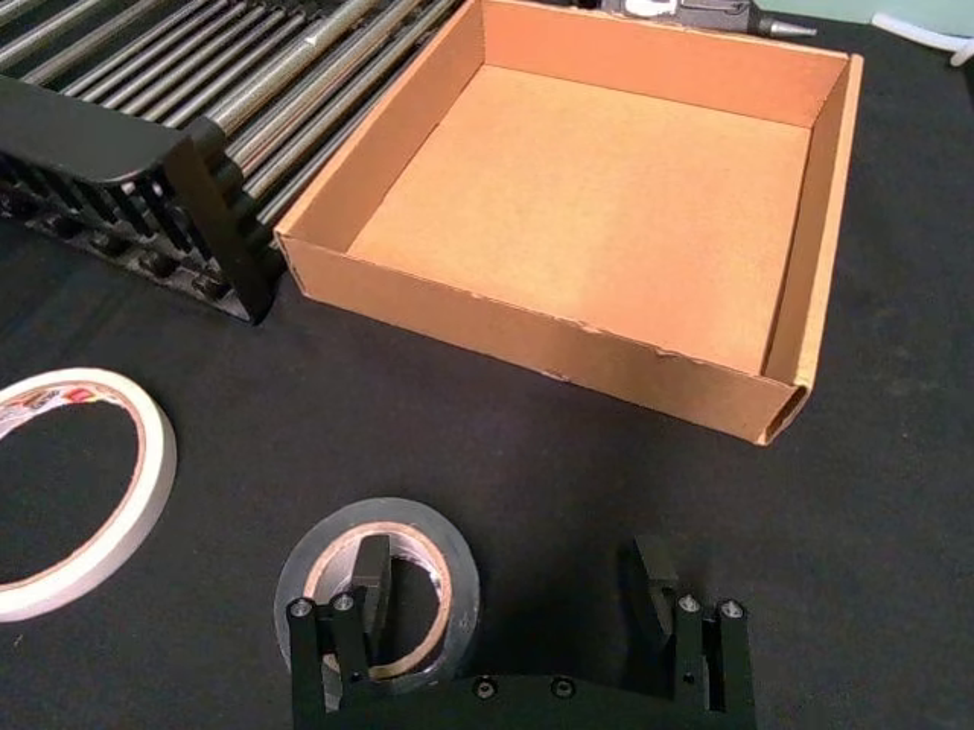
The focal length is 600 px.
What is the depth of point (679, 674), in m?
0.142
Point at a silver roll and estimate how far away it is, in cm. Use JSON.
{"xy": [238, 107], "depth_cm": 21.5}
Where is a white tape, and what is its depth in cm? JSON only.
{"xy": [66, 581], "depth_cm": 19.1}
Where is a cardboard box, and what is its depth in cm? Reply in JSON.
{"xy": [586, 198], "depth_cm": 29.2}
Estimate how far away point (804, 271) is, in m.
0.229
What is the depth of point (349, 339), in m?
0.252
